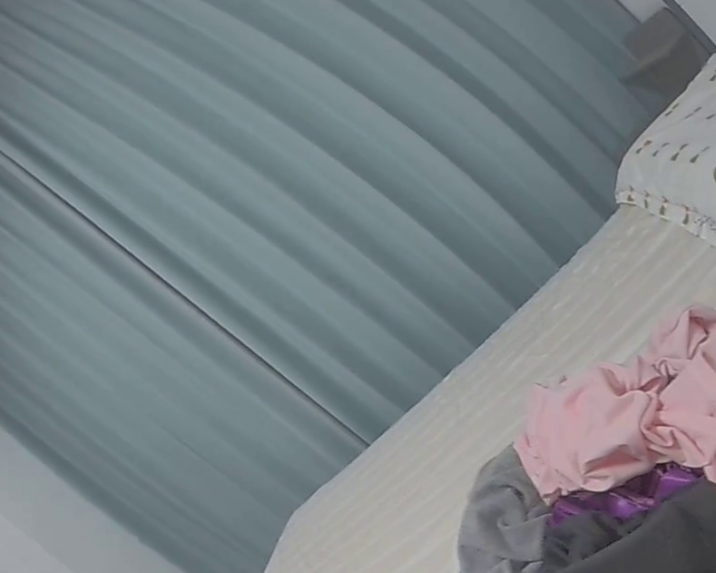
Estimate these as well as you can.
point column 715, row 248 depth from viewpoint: 63 cm.
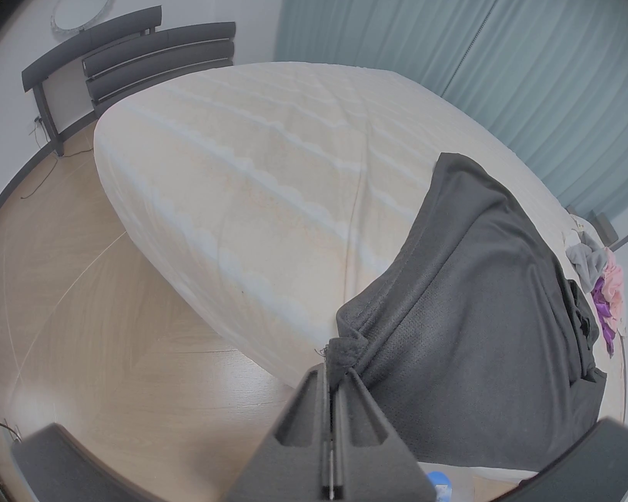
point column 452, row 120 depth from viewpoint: 53 cm.
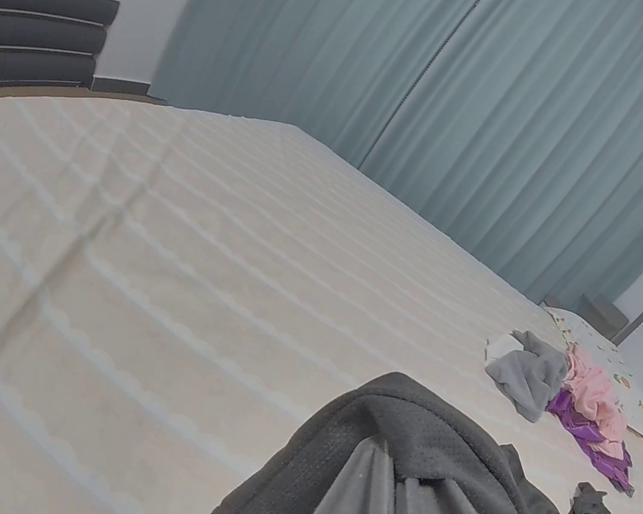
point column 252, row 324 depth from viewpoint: 35 cm.
